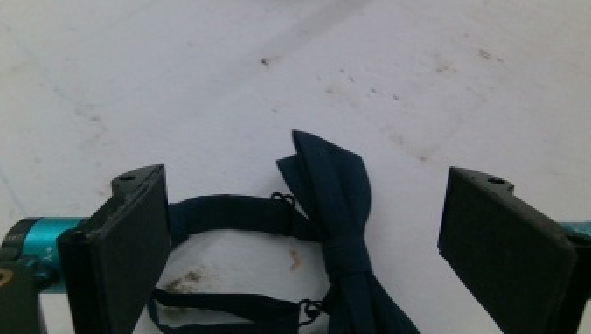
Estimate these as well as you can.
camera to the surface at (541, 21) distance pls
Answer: 281 millimeters
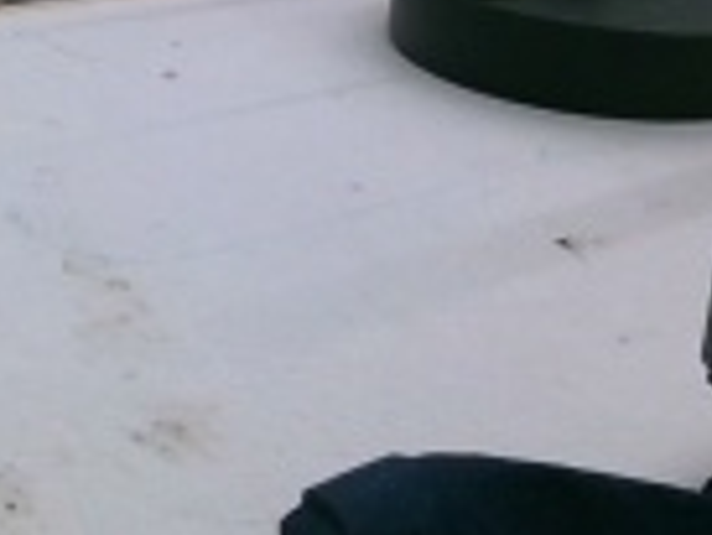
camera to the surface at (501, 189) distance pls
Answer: 328 millimeters
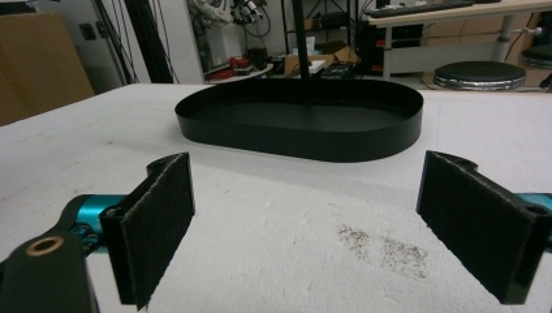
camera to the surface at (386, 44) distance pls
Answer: 1633 millimeters
